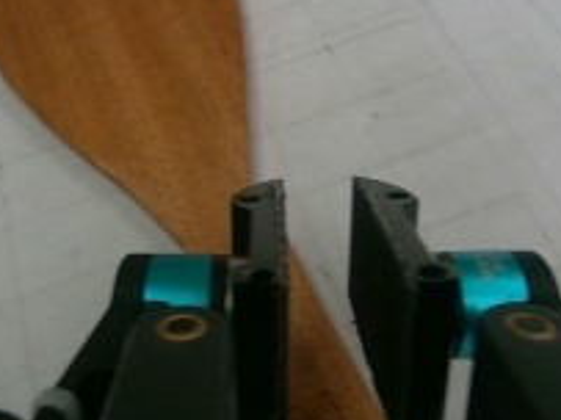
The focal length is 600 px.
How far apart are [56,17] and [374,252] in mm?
134

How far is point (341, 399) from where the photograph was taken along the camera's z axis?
105 mm

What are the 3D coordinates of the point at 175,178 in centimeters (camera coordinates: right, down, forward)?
(-2.5, -0.8, 14.4)

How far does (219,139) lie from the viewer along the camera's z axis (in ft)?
0.489

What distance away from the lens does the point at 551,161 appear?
0.474ft

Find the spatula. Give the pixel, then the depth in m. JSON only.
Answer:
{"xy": [128, 56], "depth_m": 0.166}

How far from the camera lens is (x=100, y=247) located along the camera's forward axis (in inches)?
5.72

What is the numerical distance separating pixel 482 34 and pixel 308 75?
48 mm

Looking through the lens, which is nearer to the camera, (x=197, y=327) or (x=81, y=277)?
(x=197, y=327)

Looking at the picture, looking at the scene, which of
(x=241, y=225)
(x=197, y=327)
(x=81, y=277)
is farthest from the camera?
(x=81, y=277)

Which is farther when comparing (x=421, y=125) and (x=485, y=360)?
(x=421, y=125)

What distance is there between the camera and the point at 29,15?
0.177 m

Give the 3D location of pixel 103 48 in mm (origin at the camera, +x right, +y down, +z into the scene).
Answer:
(-50, -46, 168)

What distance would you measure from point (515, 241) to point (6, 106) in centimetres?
13.8

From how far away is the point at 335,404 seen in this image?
0.104 metres

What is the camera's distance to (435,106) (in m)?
0.154

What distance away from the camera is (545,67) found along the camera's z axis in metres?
0.156

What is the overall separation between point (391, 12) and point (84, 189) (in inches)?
3.80
